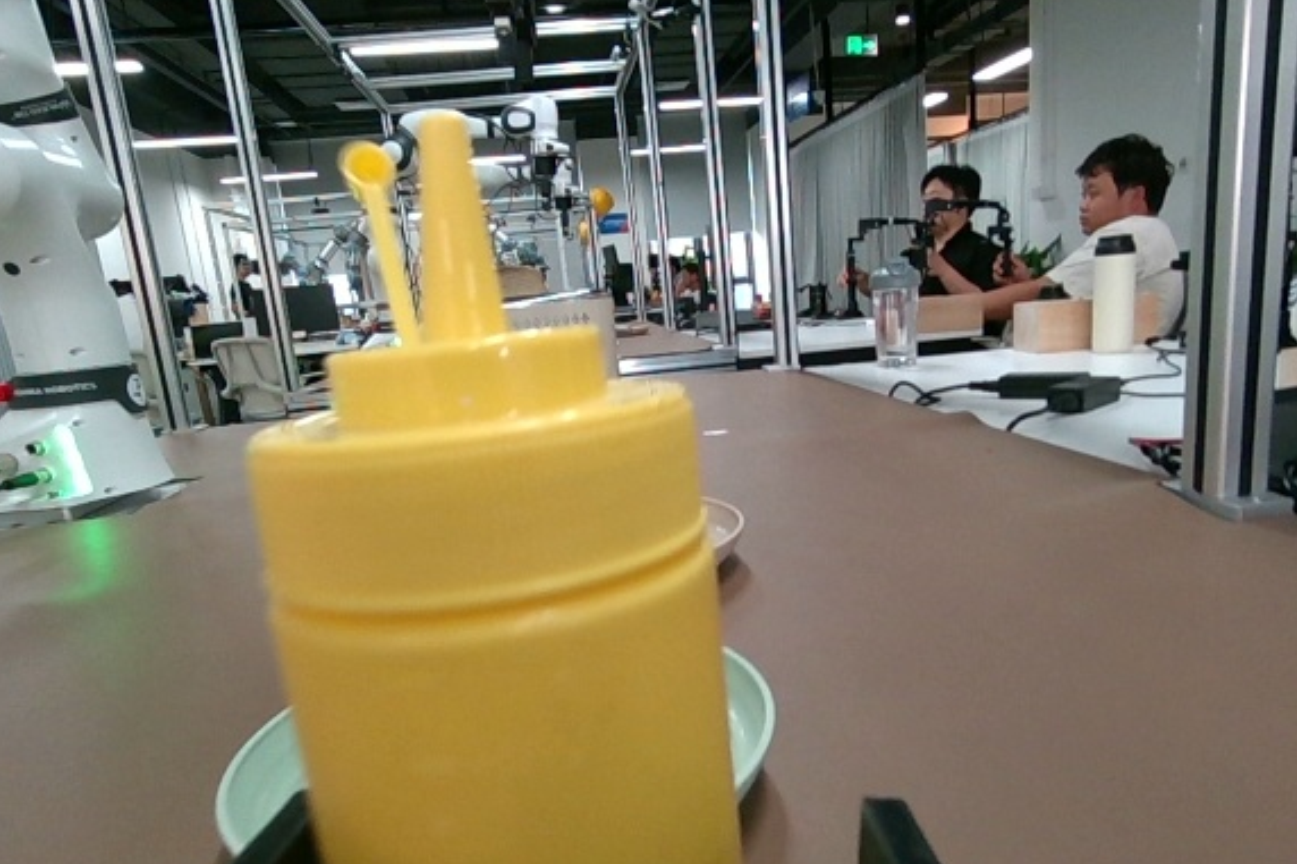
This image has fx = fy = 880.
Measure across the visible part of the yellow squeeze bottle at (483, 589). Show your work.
Physical size: about 5.5 cm
Endpoints: (273, 619), (711, 558)
Apparent size = sqrt((711 - 273)^2 + (619 - 558)^2) = 442 px
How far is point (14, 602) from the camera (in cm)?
63.4
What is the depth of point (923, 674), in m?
0.394
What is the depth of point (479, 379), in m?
0.097
